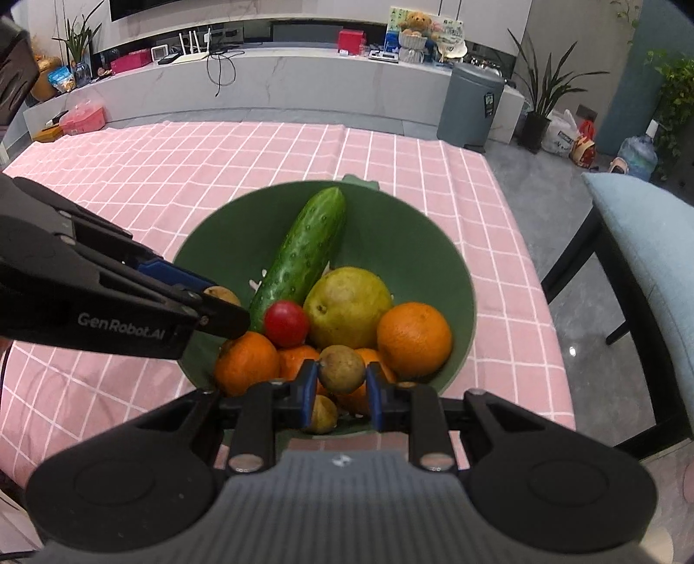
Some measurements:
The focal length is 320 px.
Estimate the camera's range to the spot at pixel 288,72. 1.299 meters.
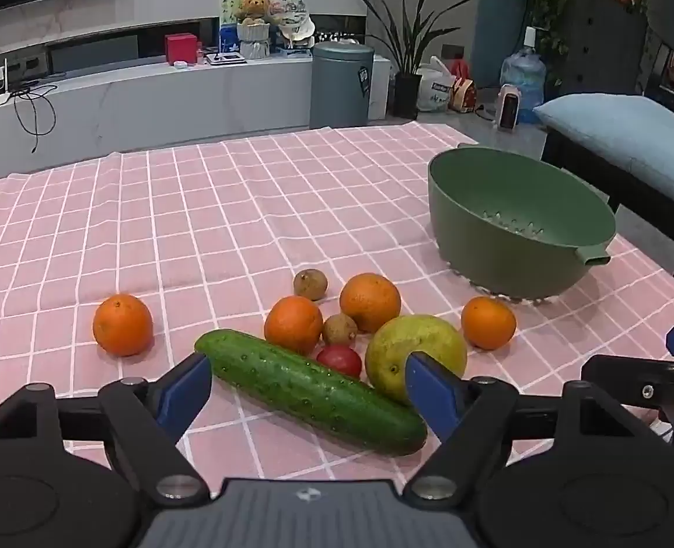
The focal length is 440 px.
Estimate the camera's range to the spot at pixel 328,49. 1.500 meters.
